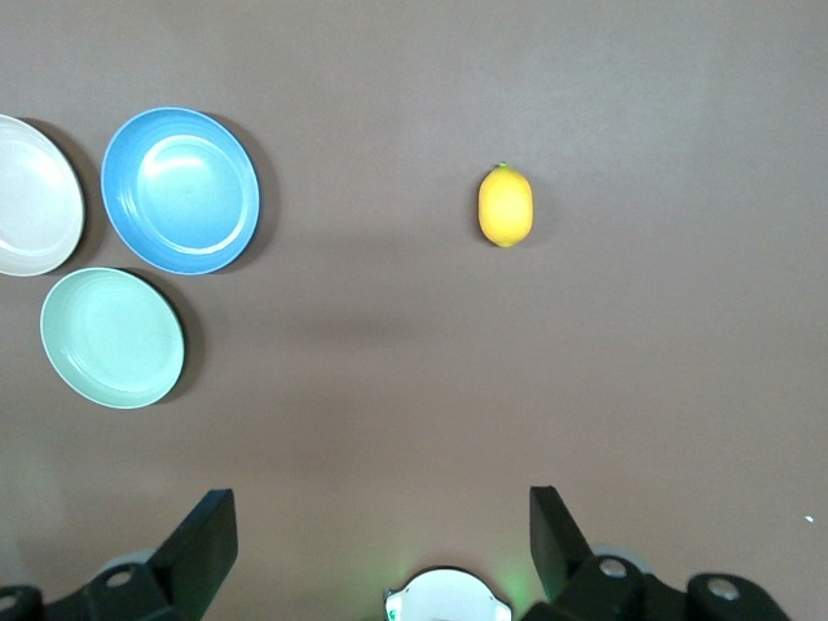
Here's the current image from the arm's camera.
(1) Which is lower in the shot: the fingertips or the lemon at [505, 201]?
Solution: the fingertips
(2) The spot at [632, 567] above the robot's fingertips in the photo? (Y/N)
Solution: N
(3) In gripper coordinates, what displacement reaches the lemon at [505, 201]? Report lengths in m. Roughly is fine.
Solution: 0.11 m right; 0.13 m up; 0.39 m forward
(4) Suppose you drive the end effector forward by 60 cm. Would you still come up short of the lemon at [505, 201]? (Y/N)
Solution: N
